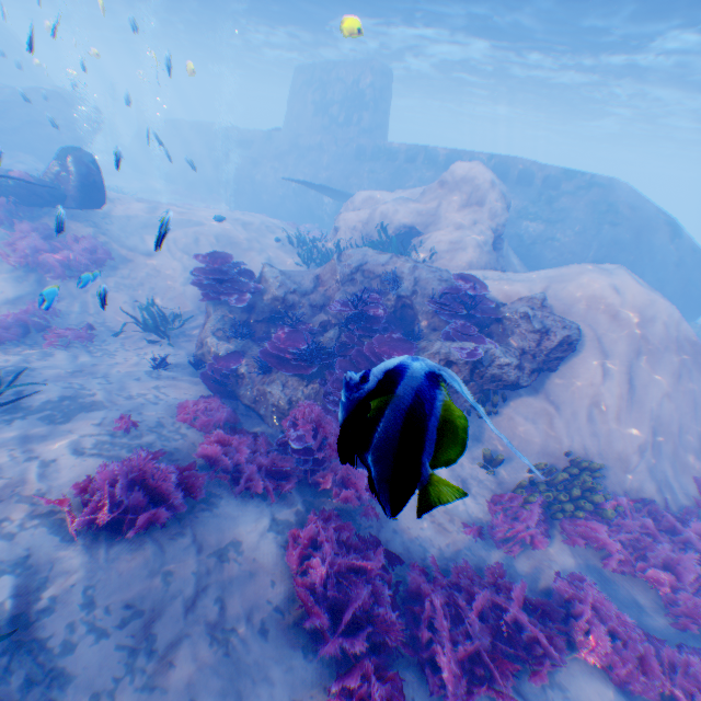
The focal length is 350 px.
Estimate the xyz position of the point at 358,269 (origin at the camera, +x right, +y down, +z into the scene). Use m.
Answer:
(0.23, -2.27, 9.89)

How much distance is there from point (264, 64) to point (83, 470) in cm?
5008

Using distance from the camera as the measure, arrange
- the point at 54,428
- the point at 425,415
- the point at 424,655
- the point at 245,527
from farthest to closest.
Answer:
the point at 54,428 → the point at 245,527 → the point at 424,655 → the point at 425,415

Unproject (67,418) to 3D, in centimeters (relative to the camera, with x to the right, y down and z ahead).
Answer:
(-508, 123, 629)

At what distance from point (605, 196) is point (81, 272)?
21.8 m

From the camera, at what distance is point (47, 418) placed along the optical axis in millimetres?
6207

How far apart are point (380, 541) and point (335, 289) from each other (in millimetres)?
6239

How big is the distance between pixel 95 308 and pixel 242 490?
28.0 ft

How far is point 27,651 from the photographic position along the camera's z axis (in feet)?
10.9

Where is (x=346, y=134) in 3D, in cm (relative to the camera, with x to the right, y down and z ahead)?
(-27, -1530, 2480)

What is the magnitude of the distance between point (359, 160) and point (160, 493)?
78.2ft

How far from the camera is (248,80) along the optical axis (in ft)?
183

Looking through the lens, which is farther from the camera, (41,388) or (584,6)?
(584,6)

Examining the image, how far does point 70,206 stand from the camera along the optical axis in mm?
11461

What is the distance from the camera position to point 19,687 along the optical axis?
3.13m

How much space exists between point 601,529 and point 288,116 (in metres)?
32.6

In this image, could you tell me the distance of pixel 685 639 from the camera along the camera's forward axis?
18.1 ft

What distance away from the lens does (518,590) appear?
202 inches

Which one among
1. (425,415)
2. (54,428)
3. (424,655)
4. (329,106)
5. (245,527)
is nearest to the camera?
(425,415)

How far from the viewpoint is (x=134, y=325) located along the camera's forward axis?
1065 centimetres

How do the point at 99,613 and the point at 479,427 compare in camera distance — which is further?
the point at 479,427

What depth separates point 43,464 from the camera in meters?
5.08

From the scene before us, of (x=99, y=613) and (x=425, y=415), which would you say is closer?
(x=425, y=415)
